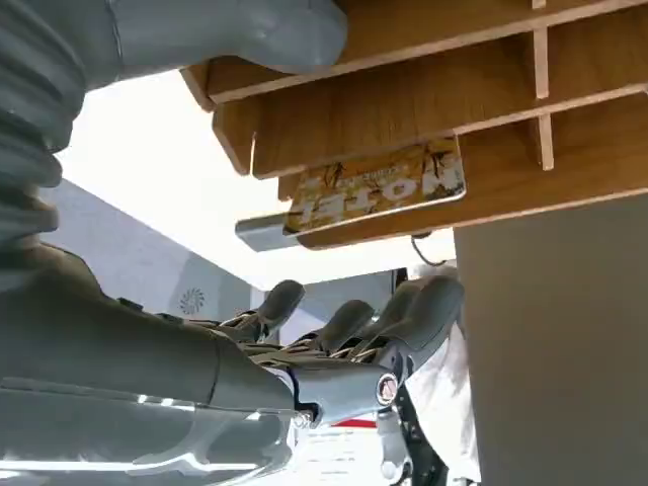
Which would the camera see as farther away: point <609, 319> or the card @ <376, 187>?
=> point <609, 319>
